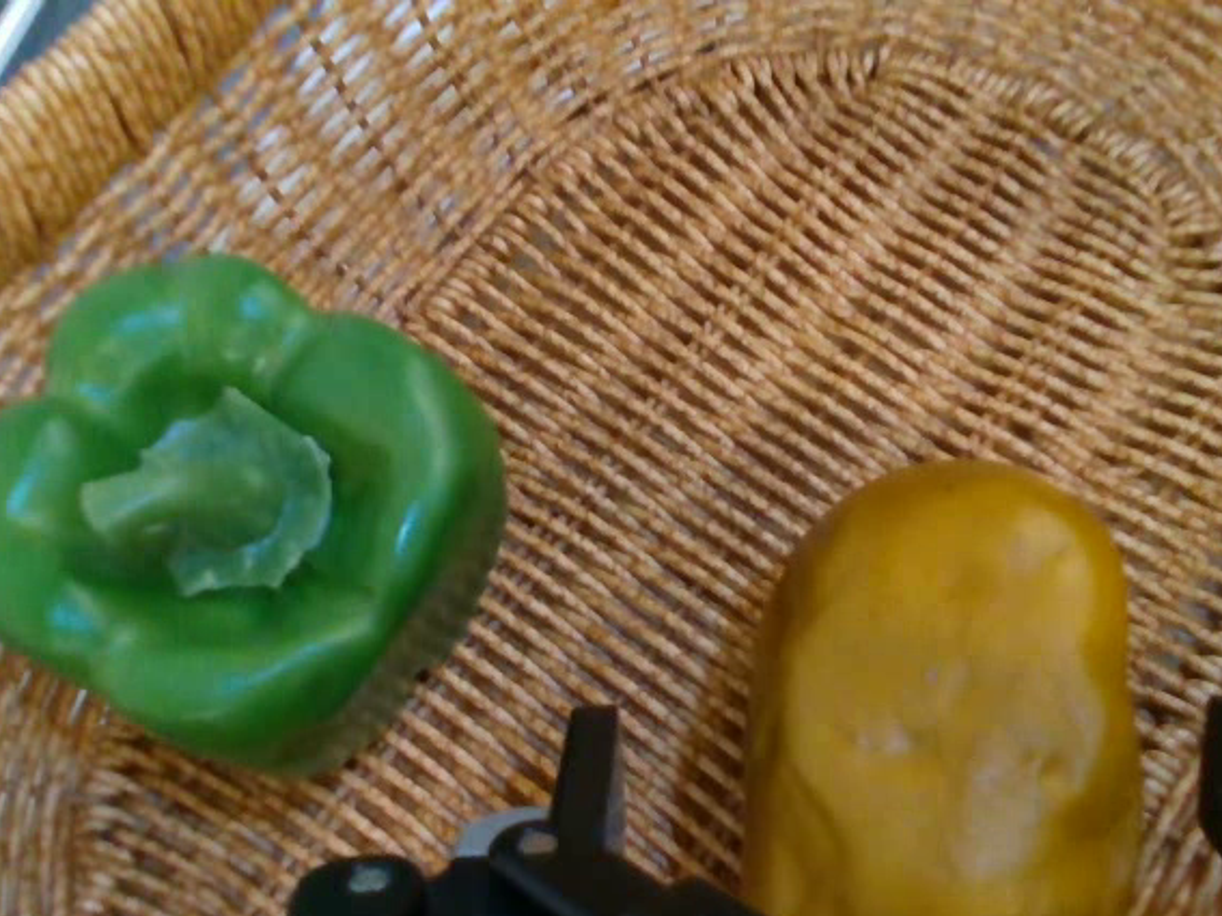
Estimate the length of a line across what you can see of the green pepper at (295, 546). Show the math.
Physical size ≈ 7.6 cm
Edge pixels: (45, 392), (453, 643)
Apparent size = √((453 - 45)² + (643 - 392)²) = 479 px
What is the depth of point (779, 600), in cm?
21.3
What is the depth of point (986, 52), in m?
0.29
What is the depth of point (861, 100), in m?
0.29
